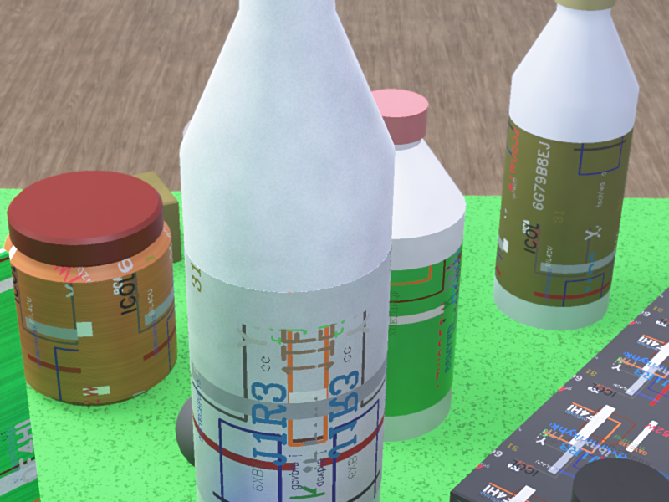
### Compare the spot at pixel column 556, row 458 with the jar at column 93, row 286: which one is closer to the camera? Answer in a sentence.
Pretty sure it's the spot at pixel column 556, row 458.

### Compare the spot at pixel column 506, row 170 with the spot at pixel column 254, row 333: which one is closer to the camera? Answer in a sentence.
Pretty sure it's the spot at pixel column 254, row 333.

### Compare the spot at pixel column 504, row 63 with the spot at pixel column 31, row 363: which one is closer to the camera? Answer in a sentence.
Pretty sure it's the spot at pixel column 31, row 363.

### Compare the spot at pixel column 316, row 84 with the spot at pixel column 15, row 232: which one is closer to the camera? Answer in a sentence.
Pretty sure it's the spot at pixel column 316, row 84.

